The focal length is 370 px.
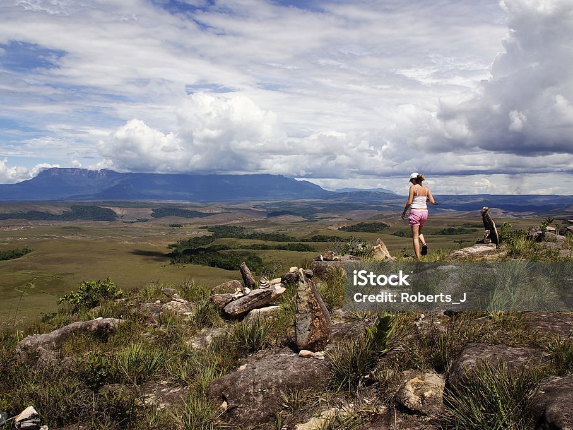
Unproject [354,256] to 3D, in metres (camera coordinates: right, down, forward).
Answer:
(2.84, 1.74, 15.33)

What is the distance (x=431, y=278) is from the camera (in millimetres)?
8905

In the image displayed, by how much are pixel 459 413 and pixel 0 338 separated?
1184 cm

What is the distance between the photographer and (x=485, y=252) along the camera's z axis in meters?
12.9

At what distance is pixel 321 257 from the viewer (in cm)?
1516

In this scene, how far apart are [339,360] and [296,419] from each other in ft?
3.98

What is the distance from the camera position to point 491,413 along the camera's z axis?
4750 millimetres

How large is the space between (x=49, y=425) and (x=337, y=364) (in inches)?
203

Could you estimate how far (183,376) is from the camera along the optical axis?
7376mm

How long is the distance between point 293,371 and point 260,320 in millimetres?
2717

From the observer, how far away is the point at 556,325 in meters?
6.72

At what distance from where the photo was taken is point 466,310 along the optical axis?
7430mm

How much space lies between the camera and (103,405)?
21.0 ft

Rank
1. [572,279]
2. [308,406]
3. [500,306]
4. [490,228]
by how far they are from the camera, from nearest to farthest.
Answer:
1. [308,406]
2. [500,306]
3. [572,279]
4. [490,228]

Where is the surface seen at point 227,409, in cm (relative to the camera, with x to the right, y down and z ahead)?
(-103, 341, 642)

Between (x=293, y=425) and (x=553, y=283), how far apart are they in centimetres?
676

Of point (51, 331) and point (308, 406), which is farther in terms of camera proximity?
point (51, 331)

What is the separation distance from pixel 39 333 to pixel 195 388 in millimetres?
7423

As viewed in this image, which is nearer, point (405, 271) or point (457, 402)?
point (457, 402)

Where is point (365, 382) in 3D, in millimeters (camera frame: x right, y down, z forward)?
(1328, 2847, 6253)

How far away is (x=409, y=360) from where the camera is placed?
20.9 feet

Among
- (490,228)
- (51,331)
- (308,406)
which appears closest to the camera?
(308,406)

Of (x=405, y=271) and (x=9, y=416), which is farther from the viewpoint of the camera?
(x=405, y=271)
